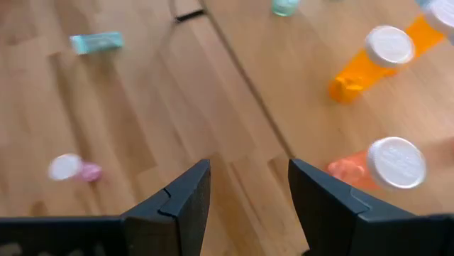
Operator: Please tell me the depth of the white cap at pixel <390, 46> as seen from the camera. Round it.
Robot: approximately 5 inches
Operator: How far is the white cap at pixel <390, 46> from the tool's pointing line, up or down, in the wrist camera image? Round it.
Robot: 2 inches up
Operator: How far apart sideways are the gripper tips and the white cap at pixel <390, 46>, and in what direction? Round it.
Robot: 3 inches to the right
